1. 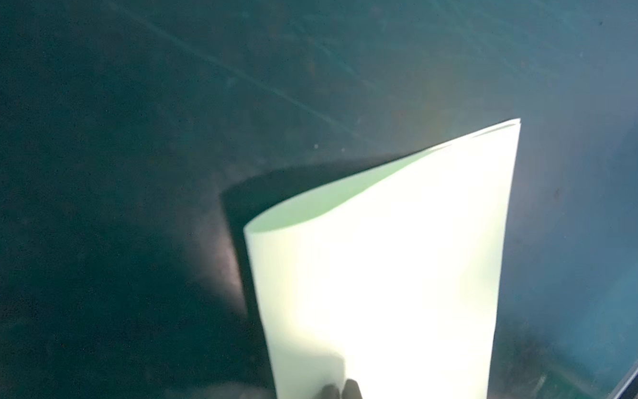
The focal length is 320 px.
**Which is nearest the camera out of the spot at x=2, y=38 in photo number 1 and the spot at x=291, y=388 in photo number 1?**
the spot at x=2, y=38 in photo number 1

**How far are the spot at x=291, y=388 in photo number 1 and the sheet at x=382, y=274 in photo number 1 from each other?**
around 3.7 centimeters

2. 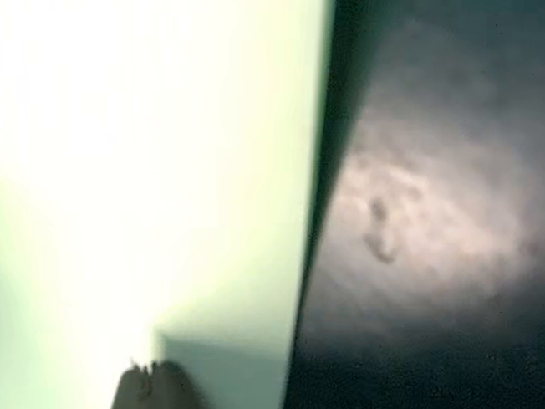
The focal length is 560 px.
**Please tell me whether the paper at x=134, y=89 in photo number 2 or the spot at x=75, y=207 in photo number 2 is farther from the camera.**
the spot at x=75, y=207 in photo number 2

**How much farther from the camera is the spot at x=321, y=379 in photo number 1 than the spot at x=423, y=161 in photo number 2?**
3.7 centimeters

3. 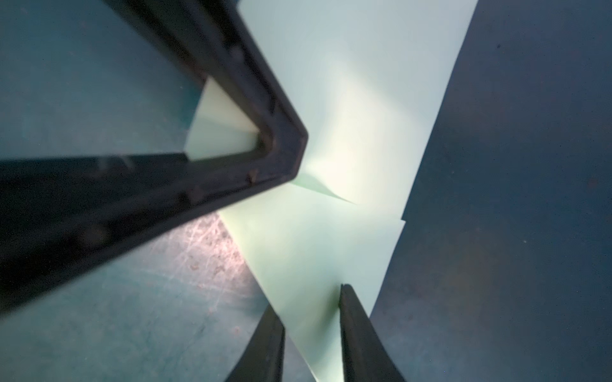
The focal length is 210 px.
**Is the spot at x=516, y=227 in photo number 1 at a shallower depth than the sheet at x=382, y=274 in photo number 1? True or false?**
false

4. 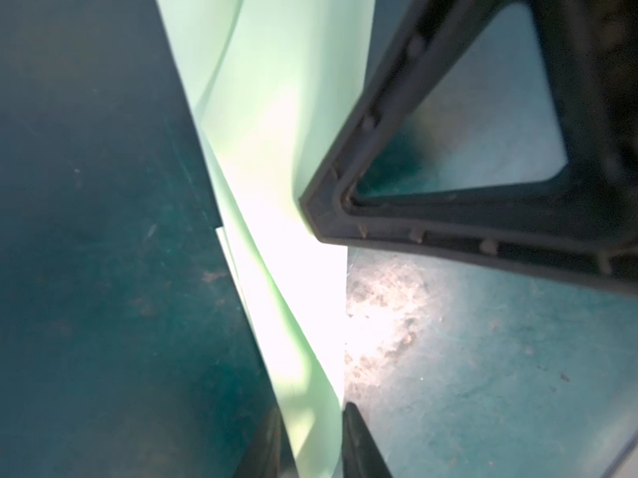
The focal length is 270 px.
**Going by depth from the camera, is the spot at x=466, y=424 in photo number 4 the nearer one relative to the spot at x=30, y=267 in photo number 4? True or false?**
false

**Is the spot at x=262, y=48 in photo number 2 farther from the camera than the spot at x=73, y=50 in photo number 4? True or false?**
false

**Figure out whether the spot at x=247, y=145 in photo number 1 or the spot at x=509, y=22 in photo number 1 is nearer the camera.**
the spot at x=247, y=145 in photo number 1

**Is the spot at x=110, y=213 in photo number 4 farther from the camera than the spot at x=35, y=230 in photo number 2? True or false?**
false

